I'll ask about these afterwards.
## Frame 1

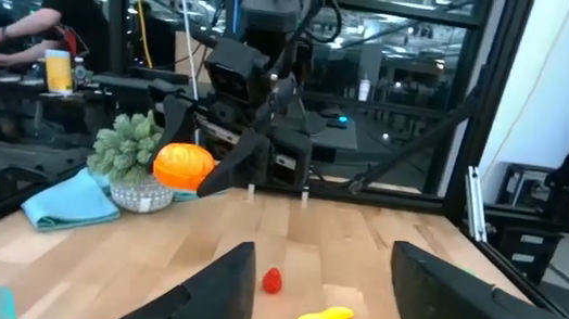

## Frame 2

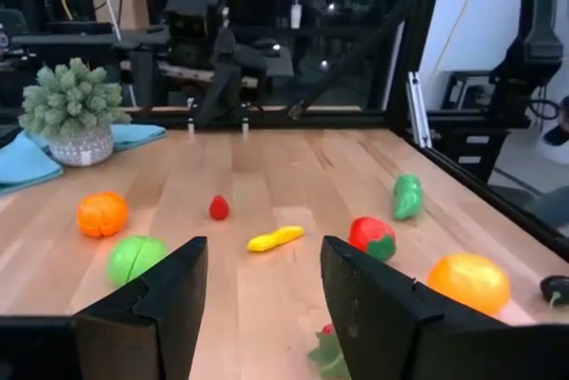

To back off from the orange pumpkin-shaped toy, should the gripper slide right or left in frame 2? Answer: Right.
